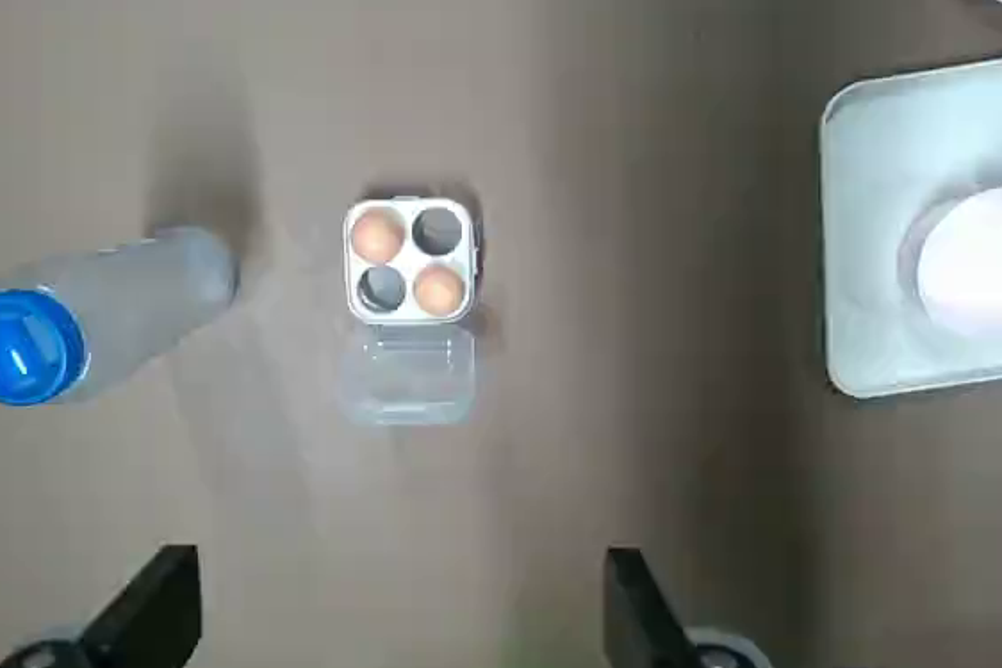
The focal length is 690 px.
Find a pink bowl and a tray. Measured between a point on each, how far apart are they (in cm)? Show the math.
Pink bowl: pixel (961, 273), depth ~ 55.6 cm
Tray: pixel (870, 236), depth ~ 58.0 cm
Difference across the image ~ 6.8 cm
Depth difference = 58.0 - 55.6 = 2.4 cm
Distance = sqrt(difference across the image**2 + depth difference**2) = sqrt(6.8**2 + 2.4**2) = 7.2 cm
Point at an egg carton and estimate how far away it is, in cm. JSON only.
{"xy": [410, 262], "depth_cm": 56.8}
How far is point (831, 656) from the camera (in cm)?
67.5
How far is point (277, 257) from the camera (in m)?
0.595
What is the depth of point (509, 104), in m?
0.562
